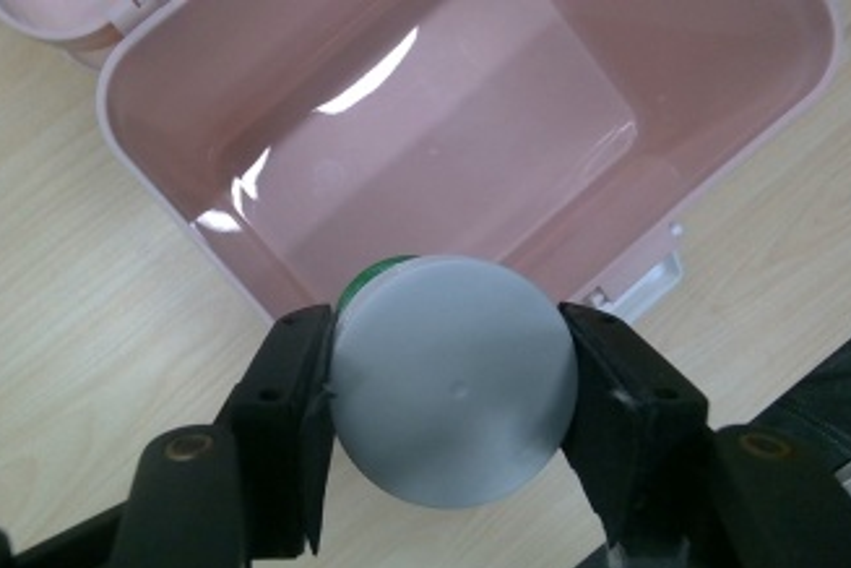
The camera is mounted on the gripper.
<question>Any idea how wide the pale grey round plastic disc seen at 454,376 is?</question>
<answer>40 millimeters</answer>
<question>Distance of the pale grey round plastic disc seen at 454,376 from the lens?</question>
<answer>90 millimeters</answer>
<question>How far are the pale grey round plastic disc seen at 454,376 and the pink plastic storage box seen at 350,134 from each other?</question>
<answer>239 millimeters</answer>
